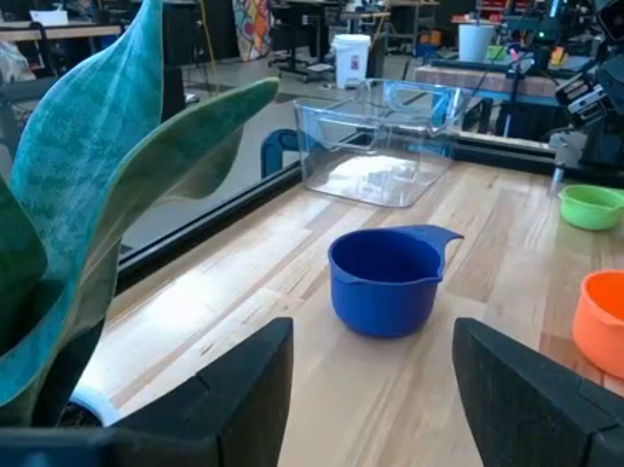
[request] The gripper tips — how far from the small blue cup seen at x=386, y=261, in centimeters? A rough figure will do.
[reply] About 27 centimeters.
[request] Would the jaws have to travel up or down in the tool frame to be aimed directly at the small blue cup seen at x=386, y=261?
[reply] Down.
